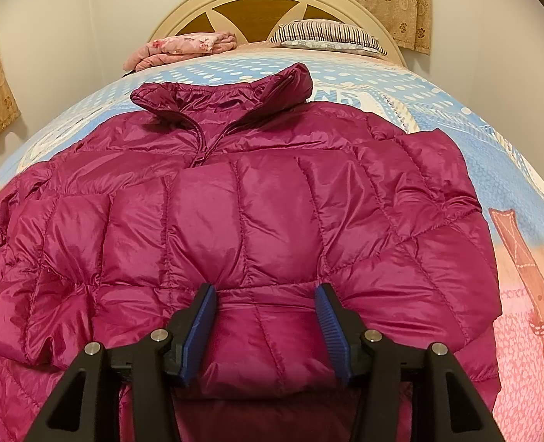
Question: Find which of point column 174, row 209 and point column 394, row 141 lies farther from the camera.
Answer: Point column 394, row 141.

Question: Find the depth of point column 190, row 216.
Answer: About 130 mm.

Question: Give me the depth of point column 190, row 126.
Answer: About 218 mm.

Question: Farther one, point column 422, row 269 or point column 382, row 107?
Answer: Point column 382, row 107.

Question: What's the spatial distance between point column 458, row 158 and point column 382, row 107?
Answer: About 210 mm.

